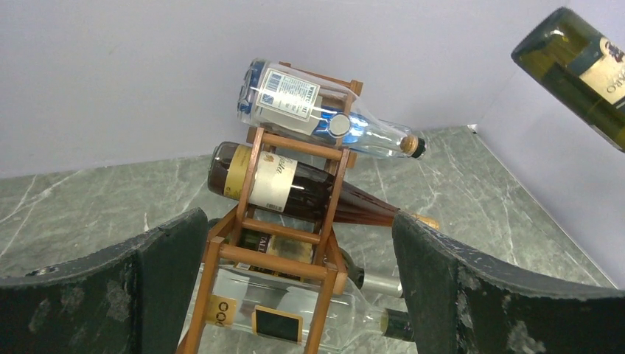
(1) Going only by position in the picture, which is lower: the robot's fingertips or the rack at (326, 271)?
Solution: the rack at (326, 271)
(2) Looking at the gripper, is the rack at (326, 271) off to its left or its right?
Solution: right
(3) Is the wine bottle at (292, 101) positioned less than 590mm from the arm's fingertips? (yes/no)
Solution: yes
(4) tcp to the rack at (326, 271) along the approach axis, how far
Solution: 31mm
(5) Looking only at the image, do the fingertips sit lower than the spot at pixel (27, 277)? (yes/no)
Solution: no
